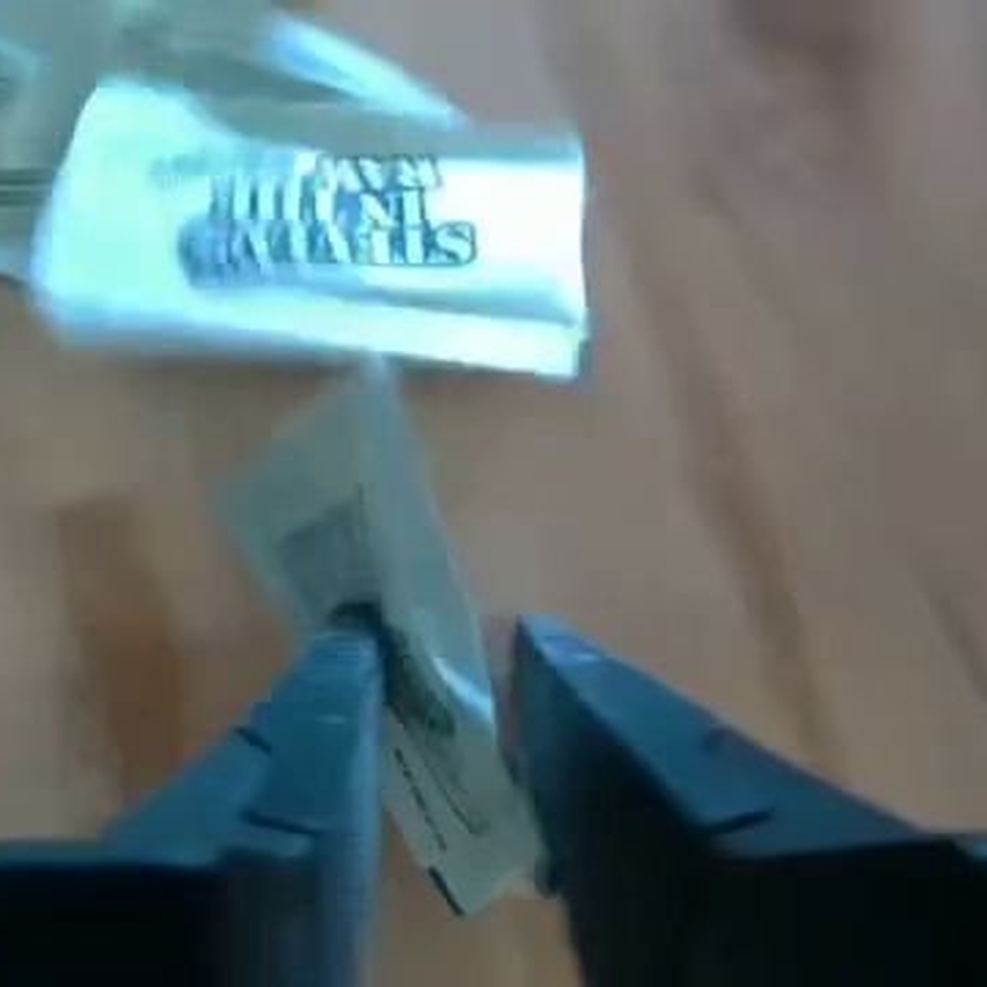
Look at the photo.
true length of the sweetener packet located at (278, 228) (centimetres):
5
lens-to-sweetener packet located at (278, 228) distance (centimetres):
9
